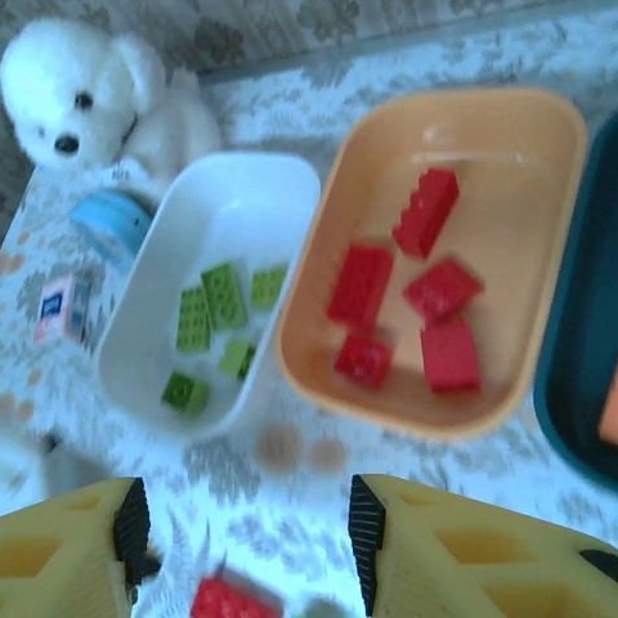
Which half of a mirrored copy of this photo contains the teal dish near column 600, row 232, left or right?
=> Left
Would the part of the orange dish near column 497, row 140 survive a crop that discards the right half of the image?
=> No
